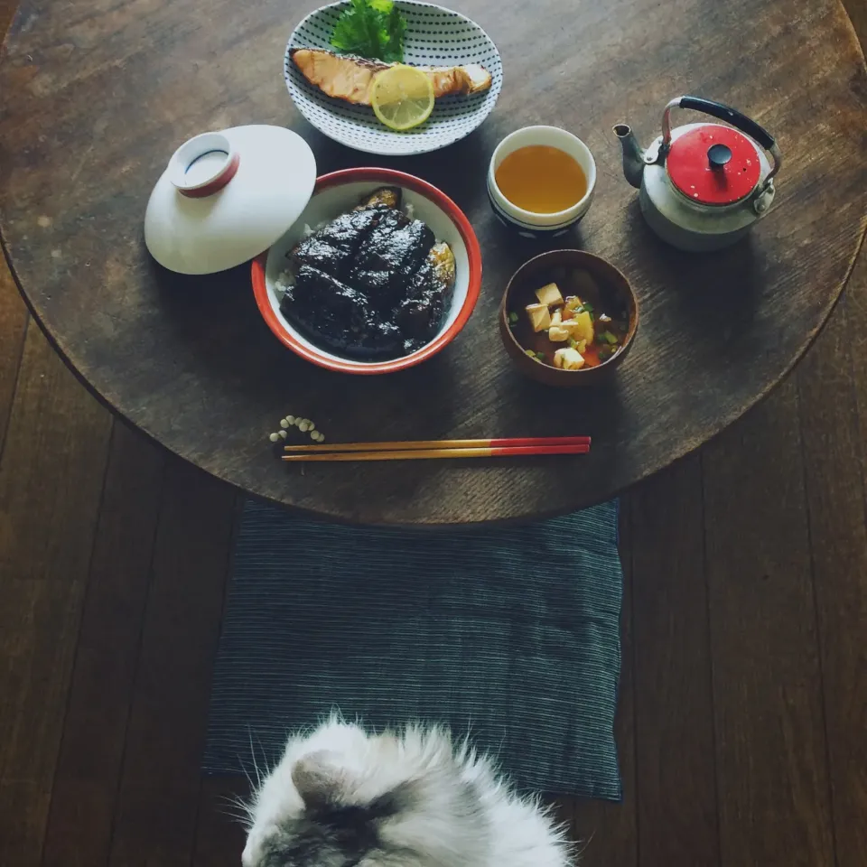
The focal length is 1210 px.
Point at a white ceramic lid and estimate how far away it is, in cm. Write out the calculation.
Position in the image: (228, 198)
Edge pixels: (150, 250), (307, 144)
Size in pixels = √((307 − 150)² + (250 − 144)²) = 189 px
Real size ≈ 13.6 cm
Distance = focal length × real size ÷ size in pixels = 1210 × 13.6 ÷ 189 = 87.1 cm
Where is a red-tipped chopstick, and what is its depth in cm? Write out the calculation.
Position in the image: (449, 444)
Edge pixels: (284, 450), (587, 439)
Size in pixels = √((587 − 284)² + (450 − 439)²) = 303 px
Real size ≈ 21.8 cm
Distance = focal length × real size ÷ size in pixels = 1210 × 21.8 ÷ 303 = 87.1 cm
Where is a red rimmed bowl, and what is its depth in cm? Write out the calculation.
Position in the image: (347, 199)
Edge pixels: (256, 302), (471, 228)
Size in pixels = √((471 − 256)² + (302 − 228)²) = 227 px
Real size ≈ 16.6 cm
Distance = focal length × real size ÷ size in pixels = 1210 × 16.6 ÷ 227 = 88.5 cm
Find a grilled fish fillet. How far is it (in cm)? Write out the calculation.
Position in the image: (363, 73)
Edge pixels: (298, 68), (489, 82)
Size in pixels = √((489 − 298)² + (82 − 68)²) = 192 px
Real size ≈ 14.9 cm
Distance = focal length × real size ÷ size in pixels = 1210 × 14.9 ÷ 192 = 93.9 cm
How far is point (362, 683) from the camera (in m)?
0.956
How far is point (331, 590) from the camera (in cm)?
97.3
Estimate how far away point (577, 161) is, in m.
0.907
